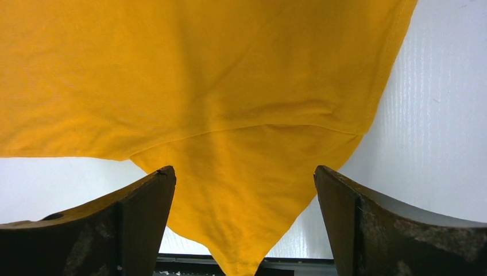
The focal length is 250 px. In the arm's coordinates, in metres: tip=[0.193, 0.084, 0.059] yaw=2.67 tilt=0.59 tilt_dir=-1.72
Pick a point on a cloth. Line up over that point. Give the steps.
Cloth: pixel (225, 89)
Where the gripper would land: (259, 138)
Gap right in the picture ≈ -0.026 m
Gap up in the picture ≈ 0.038 m
Picture right, in the arm's axes = (cos(yaw), sin(yaw)) = (cos(2.67), sin(2.67)) = (-0.891, 0.454)
Picture up, in the arm's axes = (-sin(yaw), cos(yaw)) = (-0.454, -0.891)
Move = gap right · picture right + gap up · picture up = -0.026 · (-0.891, 0.454) + 0.038 · (-0.454, -0.891) = (0.006, -0.046) m
Target = tip + move = (0.193, 0.084) + (0.006, -0.046) = (0.199, 0.038) m
Distance to move = √(0.006² + (-0.046)²) = 0.046 m
Already lined up (within 0.02 m)? 0.046 ≥ 0.02, so no
